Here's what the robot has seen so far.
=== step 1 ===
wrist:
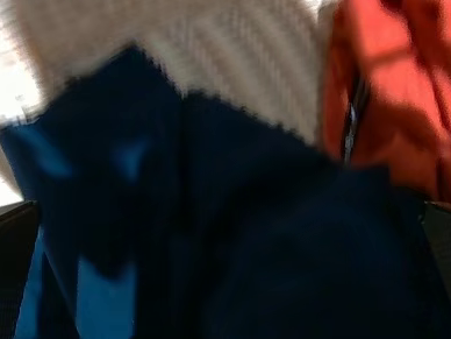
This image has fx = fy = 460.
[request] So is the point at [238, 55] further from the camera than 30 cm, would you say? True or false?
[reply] False.
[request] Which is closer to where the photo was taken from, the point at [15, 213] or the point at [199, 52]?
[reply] The point at [15, 213].
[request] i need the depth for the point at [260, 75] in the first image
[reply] 17.7 cm.
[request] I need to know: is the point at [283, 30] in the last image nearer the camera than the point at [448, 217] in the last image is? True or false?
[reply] False.
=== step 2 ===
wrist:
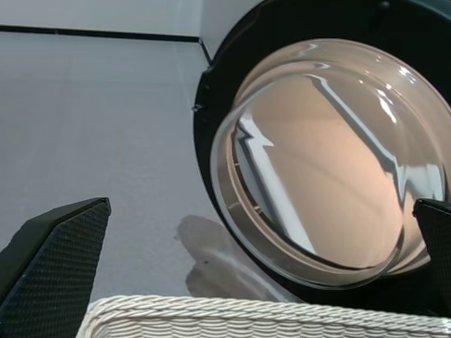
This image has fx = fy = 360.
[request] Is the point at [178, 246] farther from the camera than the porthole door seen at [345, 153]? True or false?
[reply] True.
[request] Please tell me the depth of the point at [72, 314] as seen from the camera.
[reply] 8.6 cm.
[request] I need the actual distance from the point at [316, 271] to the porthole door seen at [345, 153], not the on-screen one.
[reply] 12.8 cm.
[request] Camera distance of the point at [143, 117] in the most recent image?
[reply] 115.7 cm.
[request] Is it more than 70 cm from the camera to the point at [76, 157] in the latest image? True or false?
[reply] True.
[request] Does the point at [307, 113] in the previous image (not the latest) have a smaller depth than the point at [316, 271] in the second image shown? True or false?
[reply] True.
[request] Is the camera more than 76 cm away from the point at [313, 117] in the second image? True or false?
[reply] False.
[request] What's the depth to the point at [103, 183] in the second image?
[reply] 89.5 cm.
